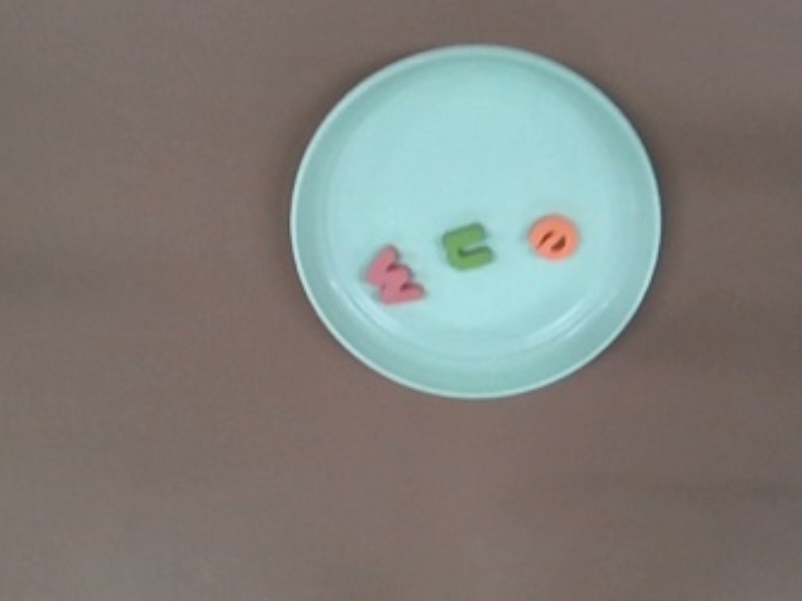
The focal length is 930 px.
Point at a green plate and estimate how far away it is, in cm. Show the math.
Location: (475, 142)
Opposite edges: (290, 222), (661, 222)
Span in pixels = 661 - 290 = 371 px
Actual span ≈ 19.9 cm
Depth = focal length × actual span / span in pixels = 930 × 19.9 / 371 = 49.9 cm
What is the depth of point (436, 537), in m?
0.621
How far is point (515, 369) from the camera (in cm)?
54.7
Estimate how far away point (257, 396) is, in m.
0.579
